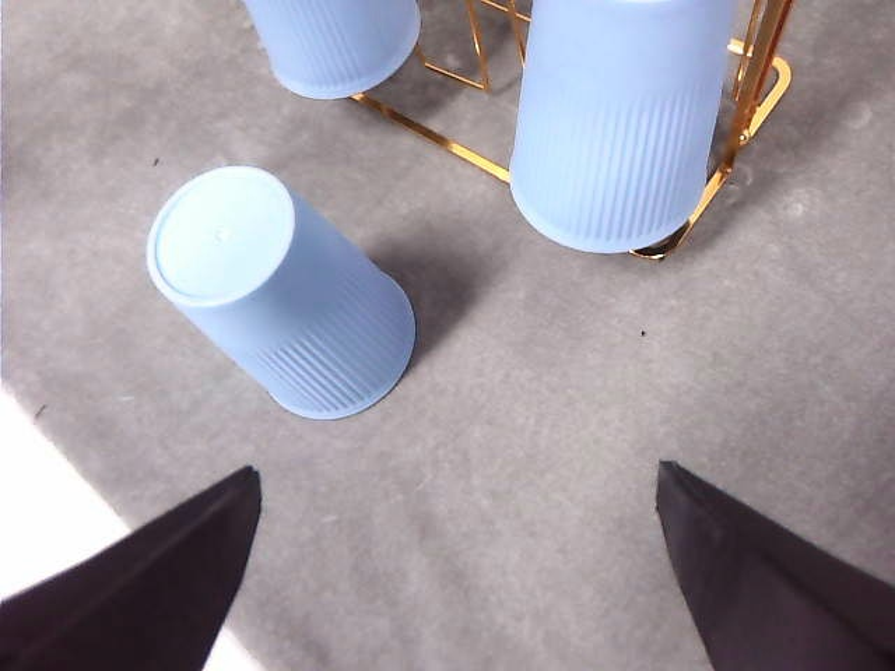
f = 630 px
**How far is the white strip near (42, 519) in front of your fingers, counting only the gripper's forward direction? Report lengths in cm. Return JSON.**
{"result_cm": 15.6}

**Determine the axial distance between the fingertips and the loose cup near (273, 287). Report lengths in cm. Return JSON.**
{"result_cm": 10.3}

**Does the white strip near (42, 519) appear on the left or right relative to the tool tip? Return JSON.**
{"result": "left"}

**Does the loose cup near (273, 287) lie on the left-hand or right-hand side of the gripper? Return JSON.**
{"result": "left"}

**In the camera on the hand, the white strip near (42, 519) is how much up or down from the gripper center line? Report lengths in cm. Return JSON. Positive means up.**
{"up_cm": -12.8}

